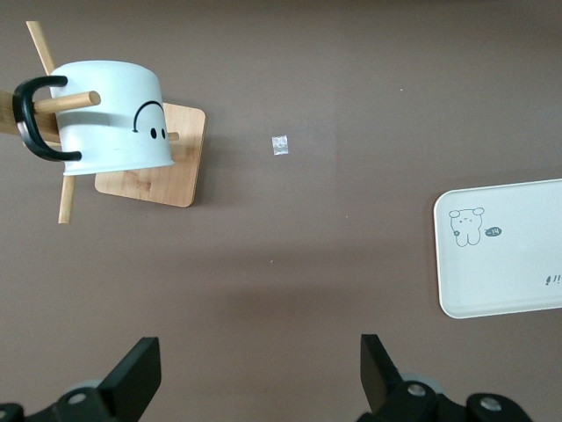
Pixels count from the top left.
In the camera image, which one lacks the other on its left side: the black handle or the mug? the black handle
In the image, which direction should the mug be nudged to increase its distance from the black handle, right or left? right
